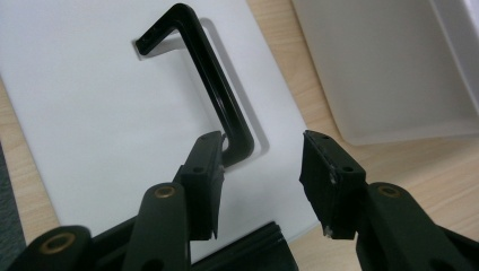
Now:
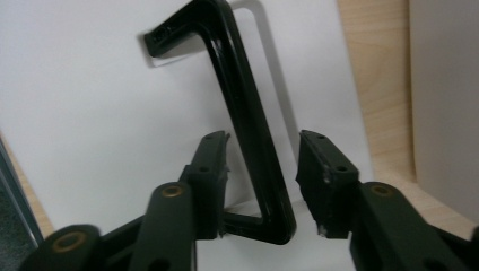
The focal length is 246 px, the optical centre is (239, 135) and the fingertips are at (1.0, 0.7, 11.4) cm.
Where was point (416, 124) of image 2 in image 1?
[329, 99]
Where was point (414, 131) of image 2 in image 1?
[329, 104]
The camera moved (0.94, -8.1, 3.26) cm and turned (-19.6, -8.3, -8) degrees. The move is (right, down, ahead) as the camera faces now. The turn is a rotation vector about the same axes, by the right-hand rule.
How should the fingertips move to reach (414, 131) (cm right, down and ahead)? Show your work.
In image 1: (329, 104)
Lens distortion: small
With the camera's turn undone = (329, 104) rotated by (19.6, 8.3, 8) degrees = (395, 24)
Shift in y = 24 - 131 = -107 px
Pixels from centre = 24 - 135 = -111 px
Depth = (focal length * move down - pixels from centre * move ahead) / shift = (246 * (-8.1) - (-111) * 3.26) / (-107) = (-1992.6 - (-361.86)) / (-107) = -1630.74 / (-107) = 15.2 cm
Right of the camera = (x - centre x) * depth / focal length = (414 - 239) * 15.2 / 246 = 10.8 cm
Down from the camera = (y - centre y) * depth / focal length = (131 - 135) * 15.2 / 246 = -0.2 cm
From the fingertips = (right, down, depth) - fingertips = (10.8, -0.2, 15.2) - (1.0, 0.7, 11.4) = (9.8, -0.9, 3.8) cm
Would closing now pinch that exact spot? no
